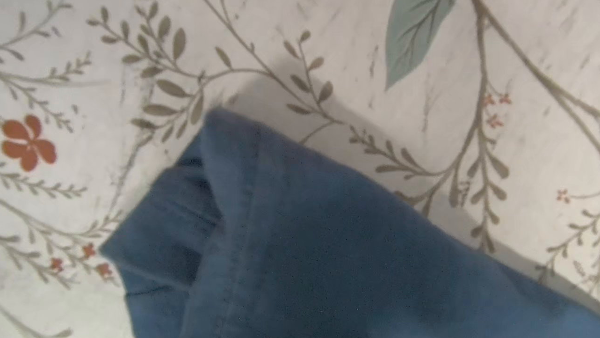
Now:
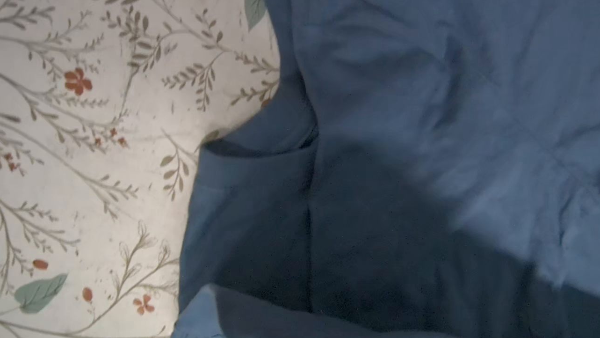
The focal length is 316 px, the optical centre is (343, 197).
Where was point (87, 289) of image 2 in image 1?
out of view
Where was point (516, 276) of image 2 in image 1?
out of view
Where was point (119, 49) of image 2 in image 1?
[120, 89]
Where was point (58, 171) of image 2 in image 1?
out of view
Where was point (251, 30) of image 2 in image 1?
[392, 88]
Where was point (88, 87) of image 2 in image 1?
[49, 157]
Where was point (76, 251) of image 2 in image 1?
out of view
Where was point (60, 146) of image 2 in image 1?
out of view
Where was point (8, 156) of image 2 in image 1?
out of view
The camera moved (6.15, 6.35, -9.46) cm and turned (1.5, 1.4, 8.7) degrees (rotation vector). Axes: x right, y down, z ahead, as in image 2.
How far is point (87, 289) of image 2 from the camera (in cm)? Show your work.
In image 1: out of view, so can't triangulate
Depth ≈ 19.0 cm
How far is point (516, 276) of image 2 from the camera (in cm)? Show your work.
In image 1: out of view, so can't triangulate
Depth ≈ 20.1 cm
